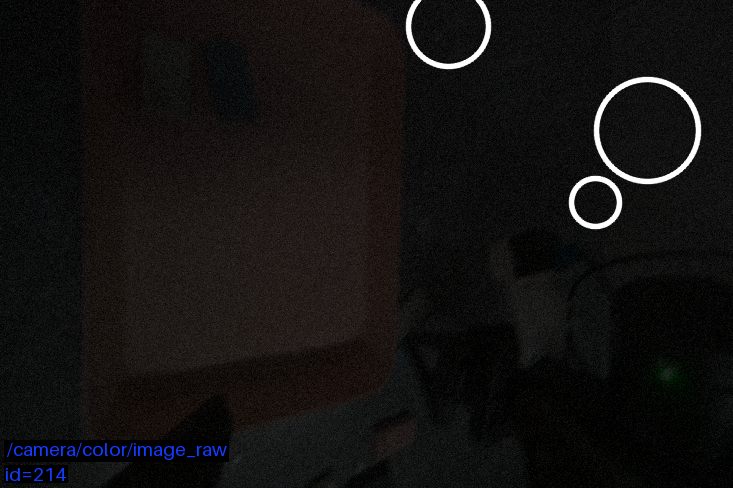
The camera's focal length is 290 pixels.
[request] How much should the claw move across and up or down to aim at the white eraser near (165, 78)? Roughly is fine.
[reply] Left: 127 mm, up: 95 mm.
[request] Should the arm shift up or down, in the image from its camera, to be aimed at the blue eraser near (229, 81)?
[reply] Up.
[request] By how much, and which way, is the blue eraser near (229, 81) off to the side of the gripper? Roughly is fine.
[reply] Left: 95 mm.
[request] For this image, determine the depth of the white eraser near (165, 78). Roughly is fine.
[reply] 179 mm.
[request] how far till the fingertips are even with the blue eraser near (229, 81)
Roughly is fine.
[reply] 157 mm.
